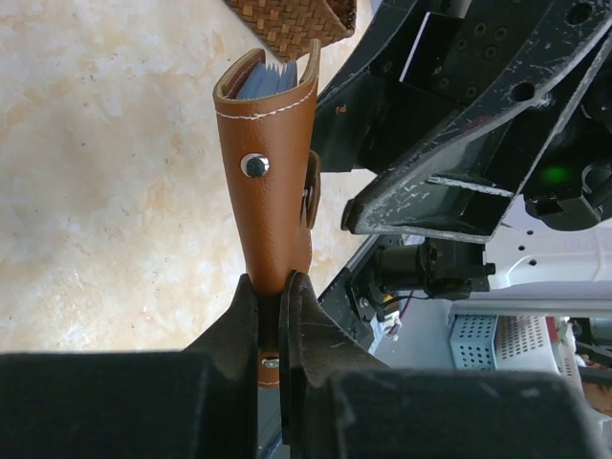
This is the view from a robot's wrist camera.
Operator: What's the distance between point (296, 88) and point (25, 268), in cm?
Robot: 19.6 cm
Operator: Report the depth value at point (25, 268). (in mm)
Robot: 213 mm
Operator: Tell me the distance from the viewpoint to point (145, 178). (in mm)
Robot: 284 mm
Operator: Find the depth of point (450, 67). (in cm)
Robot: 20.0 cm
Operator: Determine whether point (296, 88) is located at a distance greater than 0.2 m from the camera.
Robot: No
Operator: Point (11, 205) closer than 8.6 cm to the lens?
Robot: No
